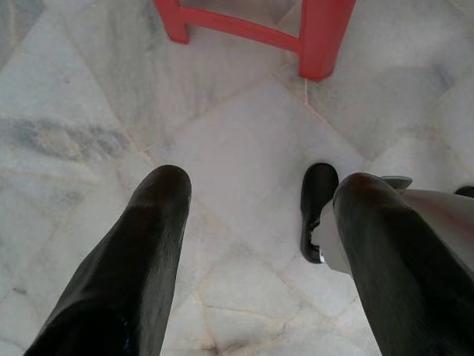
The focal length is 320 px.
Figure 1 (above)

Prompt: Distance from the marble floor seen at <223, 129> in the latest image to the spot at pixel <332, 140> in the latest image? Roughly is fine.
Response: 22 centimeters

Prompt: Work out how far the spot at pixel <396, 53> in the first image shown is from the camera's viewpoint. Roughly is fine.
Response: 60 centimeters

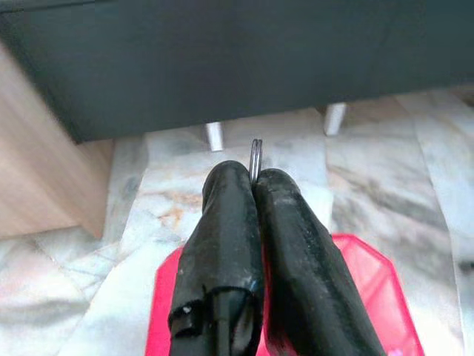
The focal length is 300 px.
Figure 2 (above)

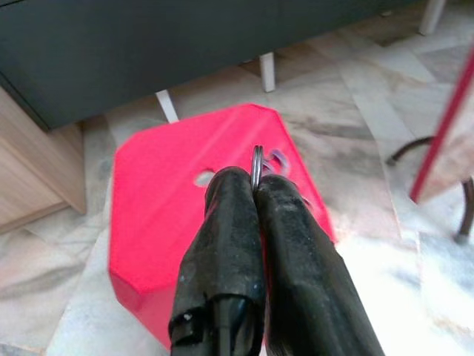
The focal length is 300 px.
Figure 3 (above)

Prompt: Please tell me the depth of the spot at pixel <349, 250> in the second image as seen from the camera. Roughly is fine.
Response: 34 centimeters

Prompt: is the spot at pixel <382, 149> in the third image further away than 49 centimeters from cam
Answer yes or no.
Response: Yes

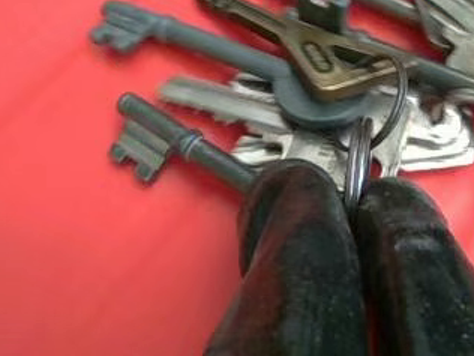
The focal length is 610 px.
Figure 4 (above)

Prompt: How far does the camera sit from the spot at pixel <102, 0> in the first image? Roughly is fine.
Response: 65 centimeters

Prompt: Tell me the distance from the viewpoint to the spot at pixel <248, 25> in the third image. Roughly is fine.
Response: 89 centimeters

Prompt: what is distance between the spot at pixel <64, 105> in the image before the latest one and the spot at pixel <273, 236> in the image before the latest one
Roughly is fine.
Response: 97 centimeters

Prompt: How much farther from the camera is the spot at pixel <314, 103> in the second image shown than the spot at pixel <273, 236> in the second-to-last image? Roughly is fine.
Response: 75 centimeters

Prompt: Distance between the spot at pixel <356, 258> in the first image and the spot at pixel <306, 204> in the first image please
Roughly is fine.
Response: 53 centimeters

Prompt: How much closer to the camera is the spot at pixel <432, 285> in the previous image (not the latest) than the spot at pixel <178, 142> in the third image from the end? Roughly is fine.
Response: 38 centimeters

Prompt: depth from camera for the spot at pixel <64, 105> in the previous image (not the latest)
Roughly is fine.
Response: 87 centimeters

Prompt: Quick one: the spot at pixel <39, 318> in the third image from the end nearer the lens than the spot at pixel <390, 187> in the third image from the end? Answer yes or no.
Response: Yes

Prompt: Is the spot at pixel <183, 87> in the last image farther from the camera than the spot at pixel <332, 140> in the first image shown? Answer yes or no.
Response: No

